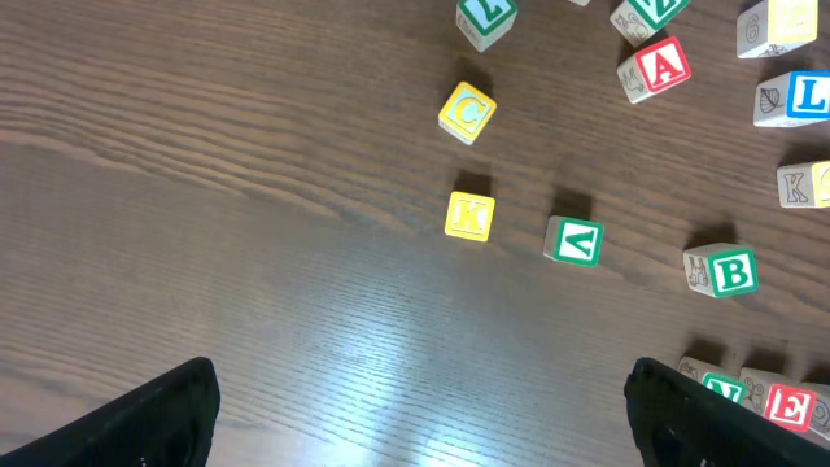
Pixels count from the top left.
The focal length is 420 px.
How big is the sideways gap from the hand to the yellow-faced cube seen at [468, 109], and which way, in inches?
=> right: 1.3
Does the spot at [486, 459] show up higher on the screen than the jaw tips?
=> No.
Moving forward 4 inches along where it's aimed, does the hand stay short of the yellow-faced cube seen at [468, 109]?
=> Yes.
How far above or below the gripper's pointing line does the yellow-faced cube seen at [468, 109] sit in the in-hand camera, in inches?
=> up: 0.9
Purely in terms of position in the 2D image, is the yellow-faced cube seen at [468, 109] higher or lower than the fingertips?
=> Higher.
